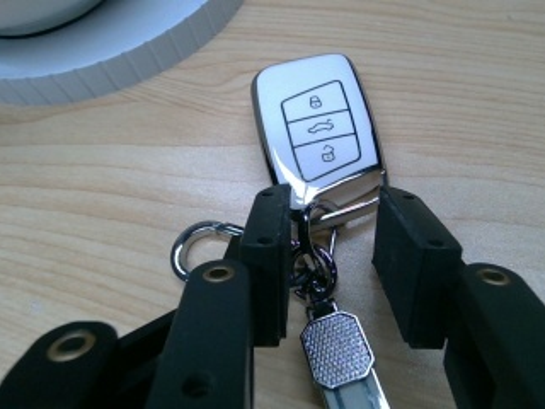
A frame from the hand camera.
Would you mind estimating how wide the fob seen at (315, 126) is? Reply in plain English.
Around 3.6 centimeters, I'd say.
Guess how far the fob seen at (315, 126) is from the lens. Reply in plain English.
Roughly 12.1 centimeters.
